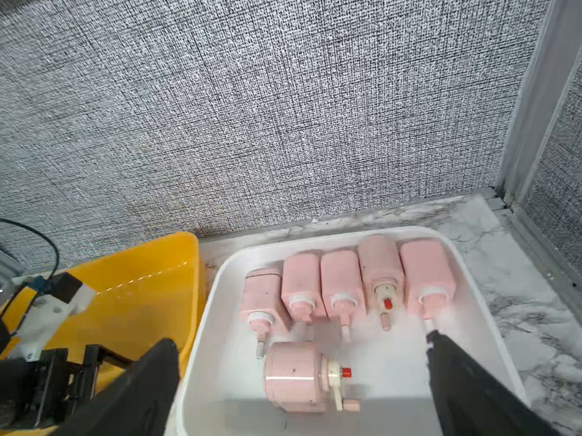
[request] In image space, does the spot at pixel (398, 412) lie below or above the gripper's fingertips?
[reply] below
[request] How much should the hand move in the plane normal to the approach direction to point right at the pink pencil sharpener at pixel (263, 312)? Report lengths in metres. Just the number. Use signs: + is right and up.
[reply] [-0.053, -0.180]
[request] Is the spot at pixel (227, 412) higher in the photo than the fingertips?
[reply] no
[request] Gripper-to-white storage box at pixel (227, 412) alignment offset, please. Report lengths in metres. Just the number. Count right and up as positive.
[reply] [-0.097, -0.282]
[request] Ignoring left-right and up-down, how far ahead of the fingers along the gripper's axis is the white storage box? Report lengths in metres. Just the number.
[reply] 0.125
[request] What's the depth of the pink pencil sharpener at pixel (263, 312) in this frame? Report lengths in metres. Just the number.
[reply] 0.342
